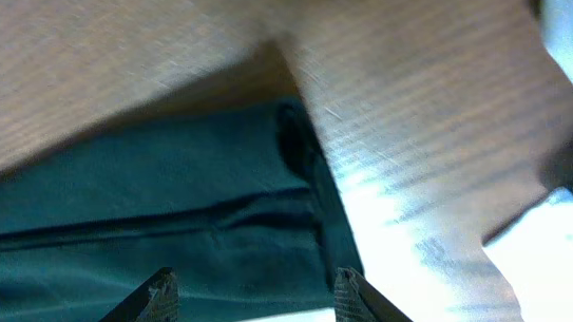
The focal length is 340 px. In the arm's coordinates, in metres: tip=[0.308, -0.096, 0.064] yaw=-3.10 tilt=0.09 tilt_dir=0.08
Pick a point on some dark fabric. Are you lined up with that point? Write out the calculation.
Dark fabric: pixel (198, 194)
Going straight down, the gripper lands at: (270, 182)
Offset right in the picture ≈ -0.034 m
Offset up in the picture ≈ -0.011 m
Picture right, in the arm's axes = (cos(yaw), sin(yaw)) = (cos(-3.10), sin(-3.10)) = (-0.999, -0.042)
Picture up, in the arm's axes = (-sin(yaw), cos(yaw)) = (0.042, -0.999)
Move = offset right · picture right + offset up · picture up = -0.034 · (-0.999, -0.042) + (-0.011) · (0.042, -0.999) = (0.034, 0.012) m
New position = tip + move = (0.308, -0.096) + (0.034, 0.012) = (0.342, -0.084) m
Length of the move = √(0.034² + 0.012²) = 0.036 m
Lined up (within 0.02 m)? 0.036 ≥ 0.02, so no
